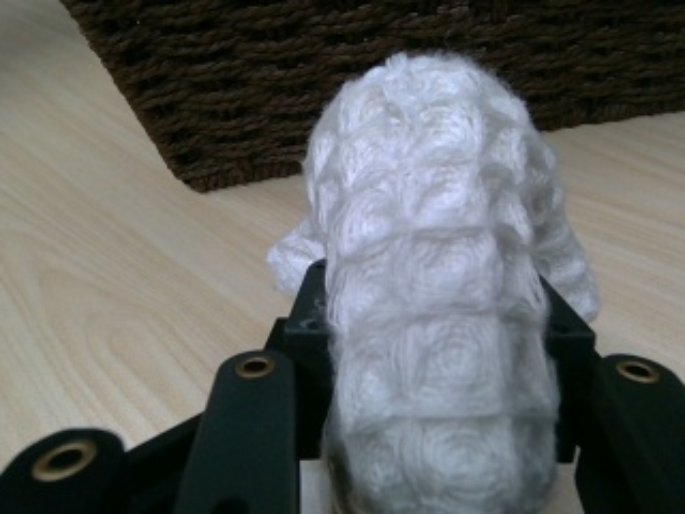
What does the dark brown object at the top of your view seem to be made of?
It seems to be made of woven, rope-like strands, like wicker.
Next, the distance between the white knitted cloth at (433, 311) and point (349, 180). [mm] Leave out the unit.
28
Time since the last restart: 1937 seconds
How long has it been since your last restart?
1937 seconds
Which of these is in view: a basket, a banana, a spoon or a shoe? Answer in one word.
Basket
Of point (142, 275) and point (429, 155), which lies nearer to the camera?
point (429, 155)
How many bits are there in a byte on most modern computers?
Eight bits
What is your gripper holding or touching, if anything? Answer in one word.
Cloth
